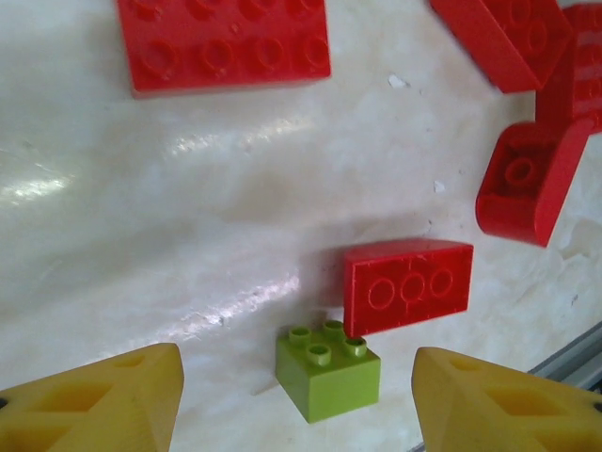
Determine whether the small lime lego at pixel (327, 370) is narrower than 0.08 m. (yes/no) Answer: yes
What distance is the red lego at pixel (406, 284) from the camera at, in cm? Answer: 15.3 cm
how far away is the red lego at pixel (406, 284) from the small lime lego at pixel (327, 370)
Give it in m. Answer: 0.048 m
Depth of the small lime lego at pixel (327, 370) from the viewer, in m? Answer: 0.134 m
